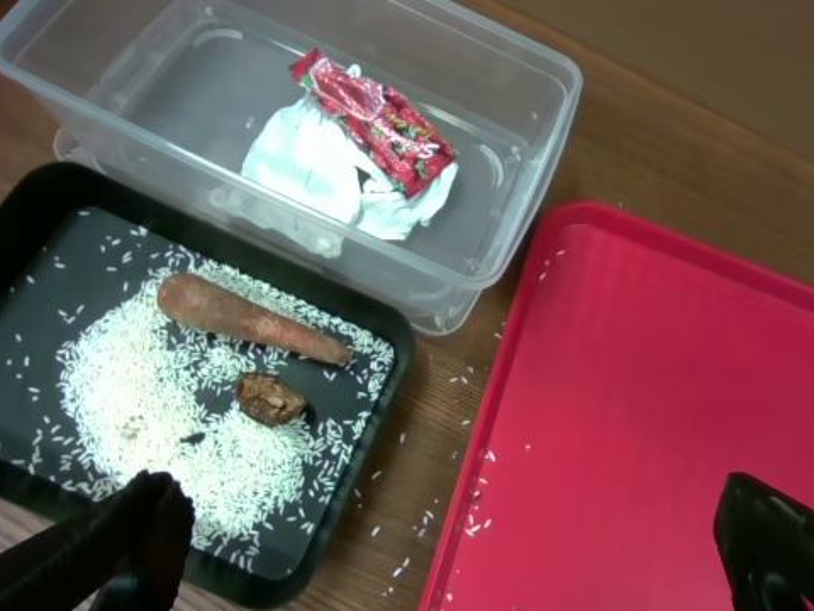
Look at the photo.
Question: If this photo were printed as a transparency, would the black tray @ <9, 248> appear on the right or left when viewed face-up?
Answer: Left

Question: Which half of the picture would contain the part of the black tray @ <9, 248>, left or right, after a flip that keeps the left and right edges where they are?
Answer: Left

